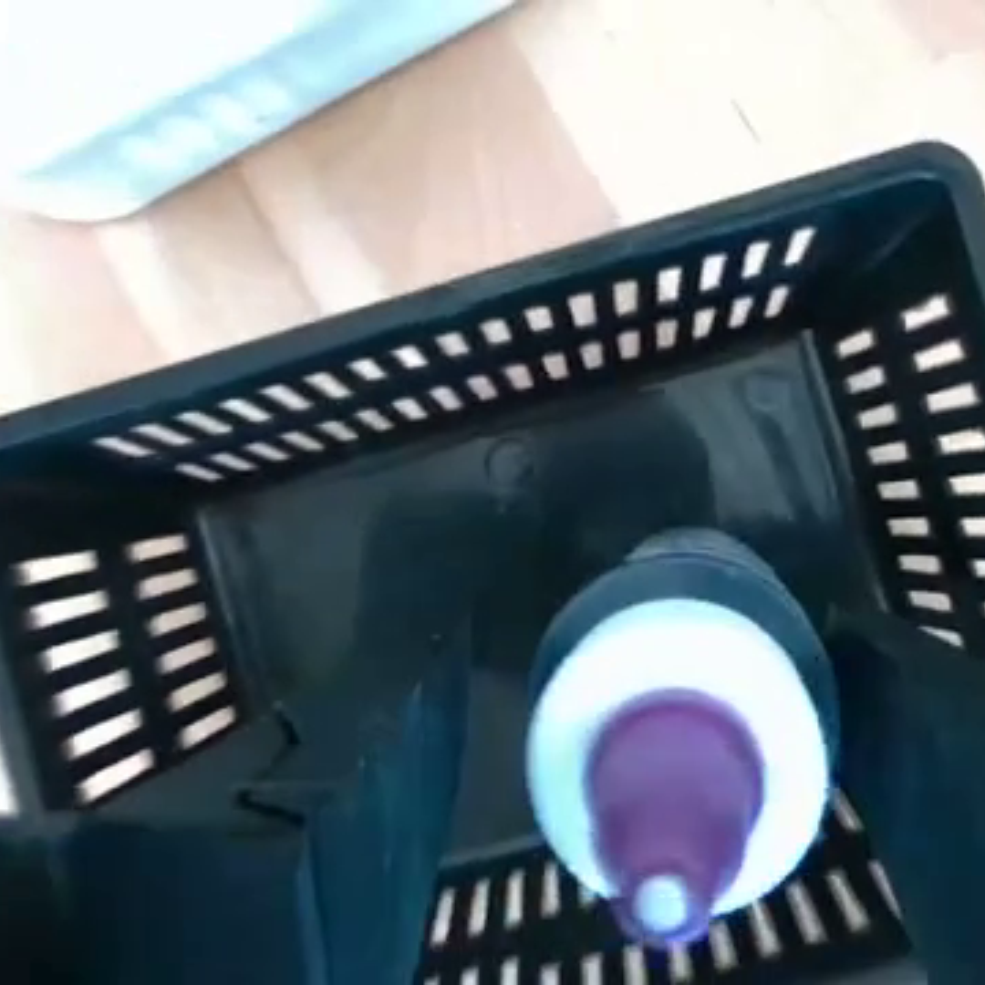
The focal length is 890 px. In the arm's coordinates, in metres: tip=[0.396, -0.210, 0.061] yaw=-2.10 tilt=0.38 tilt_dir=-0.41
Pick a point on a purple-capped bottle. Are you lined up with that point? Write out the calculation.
Purple-capped bottle: at (682, 723)
Spot straight below the gripper: (660, 638)
Error right in the image ≈ 0.000 m
Error up in the image ≈ 0.000 m
Image right, in the arm's axes = (cos(yaw), sin(yaw)) = (cos(-2.10), sin(-2.10)) = (-0.505, -0.863)
Image up, in the arm's axes = (-sin(yaw), cos(yaw)) = (0.863, -0.505)
Move = error right × image right + error up × image up = 0.000 × (-0.505, -0.863) + 0.000 × (0.863, -0.505) = (0.000, 0.000) m
Goal = tip + move = (0.396, -0.210) + (0.000, 0.000) = (0.396, -0.210) m
Distance to move = √(0.000² + 0.000²) = 0.000 m
Lined up (within 0.02 m)? 0.000 < 0.02, so yes
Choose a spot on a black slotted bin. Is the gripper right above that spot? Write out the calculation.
Black slotted bin: at (233, 523)
Spot straight below the gripper: (660, 638)
Error right in the image ≈ -0.081 m
Error up in the image ≈ 0.012 m
Image right, in the arm's axes = (cos(yaw), sin(yaw)) = (cos(-2.10), sin(-2.10)) = (-0.505, -0.863)
Image up, in the arm's axes = (-sin(yaw), cos(yaw)) = (0.863, -0.505)
Move = error right × image right + error up × image up = -0.081 × (-0.505, -0.863) + 0.012 × (0.863, -0.505) = (0.051, 0.064) m
Goal = tip + move = (0.396, -0.210) + (0.051, 0.064) = (0.447, -0.146) m
Distance to move = √(0.051² + 0.064²) = 0.082 m
Lined up (within 0.02 m)? 0.082 ≥ 0.02, so no
